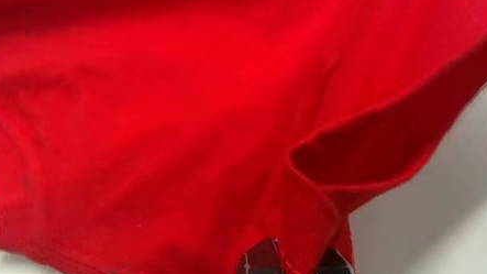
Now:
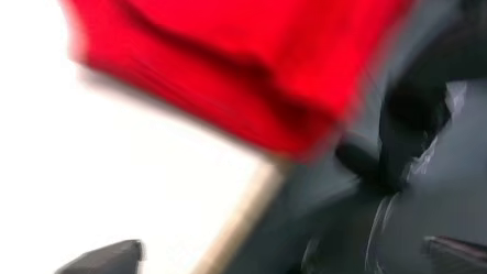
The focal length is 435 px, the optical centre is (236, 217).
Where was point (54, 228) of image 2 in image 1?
out of view
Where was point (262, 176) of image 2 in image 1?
out of view
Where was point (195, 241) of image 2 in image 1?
out of view
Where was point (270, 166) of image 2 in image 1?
out of view
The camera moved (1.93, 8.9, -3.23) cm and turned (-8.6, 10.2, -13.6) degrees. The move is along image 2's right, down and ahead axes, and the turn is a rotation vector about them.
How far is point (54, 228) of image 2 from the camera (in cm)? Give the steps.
Match in image 1: out of view, so can't triangulate
Depth: about 16.1 cm
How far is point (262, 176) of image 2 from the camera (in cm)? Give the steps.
Match in image 1: out of view, so can't triangulate
Depth: about 16.4 cm
